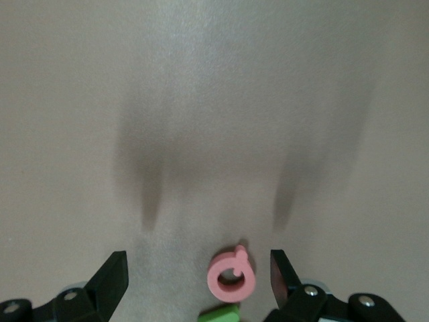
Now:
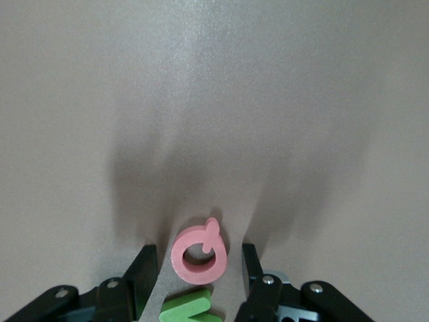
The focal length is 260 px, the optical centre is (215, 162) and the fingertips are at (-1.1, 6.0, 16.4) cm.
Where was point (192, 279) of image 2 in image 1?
[226, 298]
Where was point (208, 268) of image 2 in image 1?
[239, 288]
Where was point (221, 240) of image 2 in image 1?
[249, 264]
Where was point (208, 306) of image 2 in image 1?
[237, 320]
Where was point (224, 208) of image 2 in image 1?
[249, 236]
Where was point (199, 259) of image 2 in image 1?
[230, 280]
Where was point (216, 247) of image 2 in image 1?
[245, 271]
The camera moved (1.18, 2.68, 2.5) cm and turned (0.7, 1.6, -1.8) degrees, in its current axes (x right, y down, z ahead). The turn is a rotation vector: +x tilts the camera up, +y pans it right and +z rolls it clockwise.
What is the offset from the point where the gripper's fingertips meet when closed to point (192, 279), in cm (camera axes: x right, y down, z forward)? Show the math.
In image 1: (226, 298)
Lens distortion: small
Corrected for the turn = (226, 298) rotated by (-0.7, -1.6, 1.8) degrees = (214, 302)
Disparity in y = 302 - 279 = 23 px
Pixels from centre = 302 - 162 = 140 px
Depth = (focal length * move down - pixels from centre * move ahead) / disparity = (260 * 2.68 - 140 * 2.5) / 23 = (696.8 - 350) / 23 = 346.8 / 23 = 15.1 cm
Right of the camera = (x - centre x) * depth / focal length = (192 - 215) * 15.1 / 260 = -1.3 cm
Down from the camera = (y - centre y) * depth / focal length = (279 - 162) * 15.1 / 260 = 6.8 cm
Offset = (right, down, depth) - fingertips = (-1.3, 6.8, 15.1) - (-1.1, 6.0, 16.4) = (-0.2, 0.8, -1.3) cm
If I closed now, would that point be between the fingertips? yes
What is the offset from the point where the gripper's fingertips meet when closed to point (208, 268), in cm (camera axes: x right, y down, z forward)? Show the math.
In image 1: (239, 288)
Lens distortion: small
Corrected for the turn = (239, 288) rotated by (-0.7, -1.6, 1.8) degrees = (228, 292)
Disparity in y = 292 - 268 = 24 px
Pixels from centre = 292 - 162 = 130 px
Depth = (focal length * move down - pixels from centre * move ahead) / disparity = (260 * 2.68 - 130 * 2.5) / 24 = (696.8 - 325) / 24 = 371.8 / 24 = 15.5 cm
Right of the camera = (x - centre x) * depth / focal length = (208 - 215) * 15.5 / 260 = -0.4 cm
Down from the camera = (y - centre y) * depth / focal length = (268 - 162) * 15.5 / 260 = 6.3 cm
Offset = (right, down, depth) - fingertips = (-0.4, 6.3, 15.5) - (-1.1, 6.0, 16.4) = (0.7, 0.3, -0.9) cm
If I closed now, would that point be between the fingertips? yes
